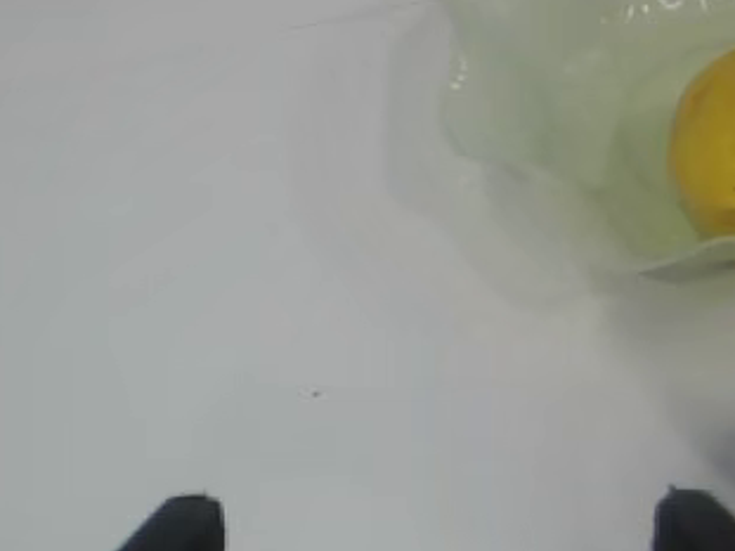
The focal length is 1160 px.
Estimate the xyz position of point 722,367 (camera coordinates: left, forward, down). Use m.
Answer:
(-0.114, 0.369, 0.030)

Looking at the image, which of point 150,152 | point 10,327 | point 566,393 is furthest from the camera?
point 150,152

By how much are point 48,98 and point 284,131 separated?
0.113m

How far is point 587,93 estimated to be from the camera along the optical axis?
44.7cm

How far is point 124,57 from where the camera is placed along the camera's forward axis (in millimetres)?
516

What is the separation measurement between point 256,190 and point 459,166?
0.080m

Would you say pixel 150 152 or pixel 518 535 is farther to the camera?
pixel 150 152

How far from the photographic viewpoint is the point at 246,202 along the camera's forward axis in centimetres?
45.1

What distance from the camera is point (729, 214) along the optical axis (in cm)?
35.9

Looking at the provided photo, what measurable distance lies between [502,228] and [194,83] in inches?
6.24

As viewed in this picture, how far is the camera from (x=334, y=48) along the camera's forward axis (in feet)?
1.622

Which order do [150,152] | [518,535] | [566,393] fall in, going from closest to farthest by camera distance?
1. [518,535]
2. [566,393]
3. [150,152]

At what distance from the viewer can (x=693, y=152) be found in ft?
1.196

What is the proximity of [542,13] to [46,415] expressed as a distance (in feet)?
0.770

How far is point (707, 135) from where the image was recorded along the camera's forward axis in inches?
14.13

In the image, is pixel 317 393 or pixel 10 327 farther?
pixel 10 327

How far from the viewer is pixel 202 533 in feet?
0.350

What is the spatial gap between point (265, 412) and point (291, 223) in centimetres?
8.1

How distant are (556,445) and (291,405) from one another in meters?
0.090

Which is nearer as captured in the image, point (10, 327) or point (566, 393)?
point (566, 393)

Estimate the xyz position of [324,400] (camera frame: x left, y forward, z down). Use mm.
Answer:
(14, 390, 42)

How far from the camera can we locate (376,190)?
0.442 m

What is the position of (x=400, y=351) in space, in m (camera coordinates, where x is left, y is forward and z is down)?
(-0.011, 0.396, 0.026)
